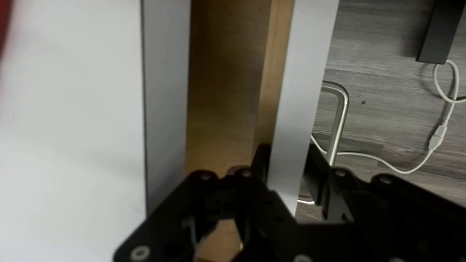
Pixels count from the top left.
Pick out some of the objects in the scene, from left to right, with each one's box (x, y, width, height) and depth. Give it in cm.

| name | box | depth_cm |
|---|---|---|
| red object | [0, 0, 12, 57] | 8.9 |
| black rectangular box | [416, 0, 50, 64] | 71.1 |

